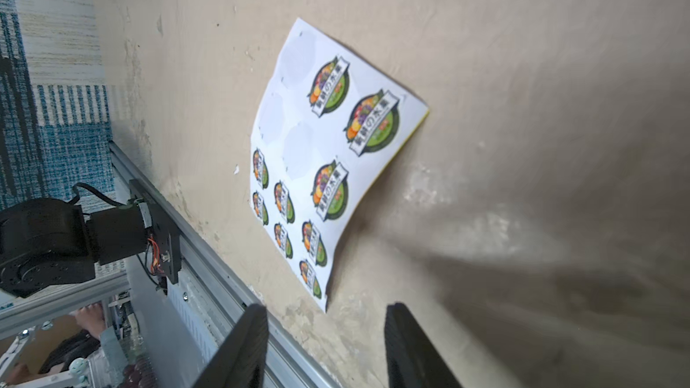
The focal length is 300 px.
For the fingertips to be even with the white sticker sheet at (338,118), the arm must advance 50 millimetres.
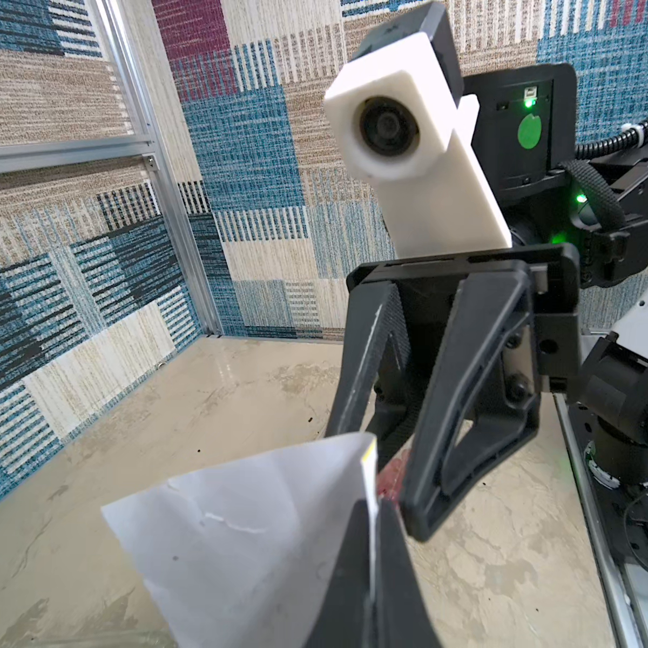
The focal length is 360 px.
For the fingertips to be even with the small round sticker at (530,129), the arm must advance 157 millimetres.
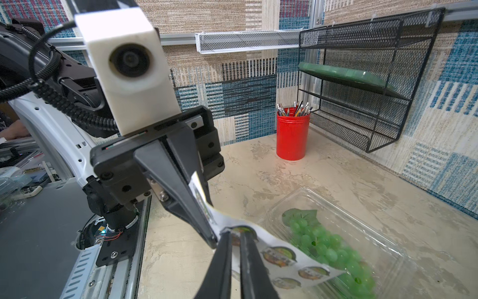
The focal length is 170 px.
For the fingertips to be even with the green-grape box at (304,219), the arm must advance 184 millimetres.
